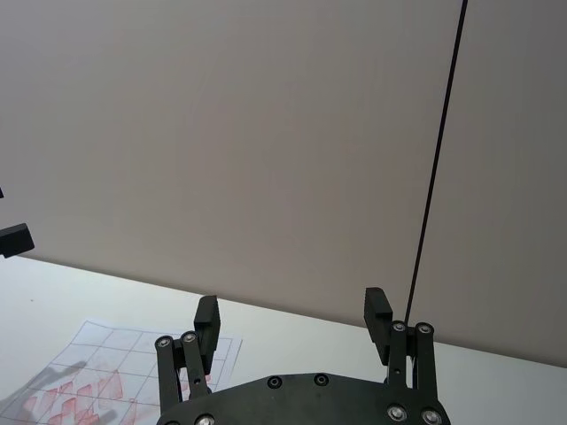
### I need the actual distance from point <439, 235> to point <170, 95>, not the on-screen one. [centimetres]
approx. 37.3 centimetres

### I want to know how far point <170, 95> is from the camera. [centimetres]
approx. 43.7 centimetres

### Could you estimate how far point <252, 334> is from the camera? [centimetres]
approx. 43.5 centimetres

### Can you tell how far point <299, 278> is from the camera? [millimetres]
approx. 467 millimetres

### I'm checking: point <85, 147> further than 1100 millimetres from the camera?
no

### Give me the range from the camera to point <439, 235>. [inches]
approx. 16.3 inches

